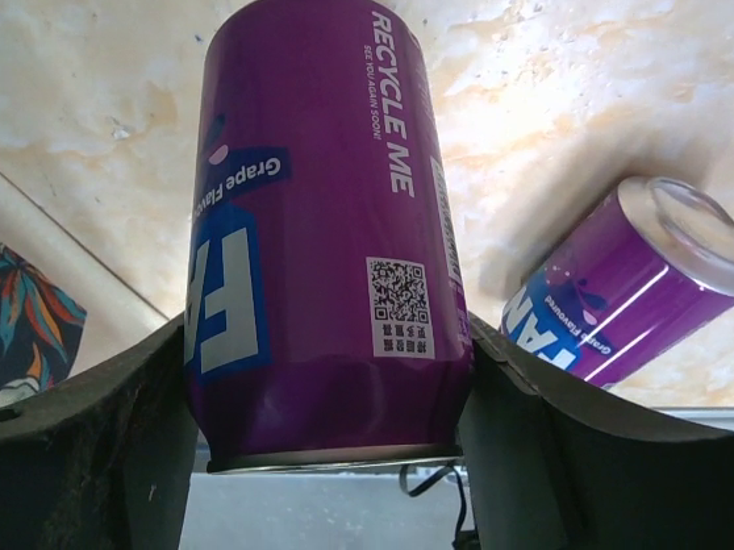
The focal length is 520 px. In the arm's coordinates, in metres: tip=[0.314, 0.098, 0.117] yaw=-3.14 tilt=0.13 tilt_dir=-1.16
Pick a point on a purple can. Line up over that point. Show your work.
Purple can: pixel (657, 261)
Going straight down, the gripper lands at: (350, 125)
Offset right in the image ≈ 0.120 m
Offset up in the image ≈ -0.021 m
Image right, in the arm's axes = (cos(yaw), sin(yaw)) = (cos(-3.14), sin(-3.14)) = (-1.000, -0.002)
Image up, in the arm's axes = (-sin(yaw), cos(yaw)) = (0.002, -1.000)
Move = offset right × image right + offset up × image up = 0.120 × (-1.000, -0.002) + (-0.021) × (0.002, -1.000) = (-0.120, 0.021) m
Target = tip + move = (0.314, 0.098) + (-0.120, 0.021) = (0.194, 0.119) m
Length of the move = √((-0.120)² + 0.021²) = 0.122 m
Lined up before moving (within 0.02 m)? 0.122 ≥ 0.02, so no
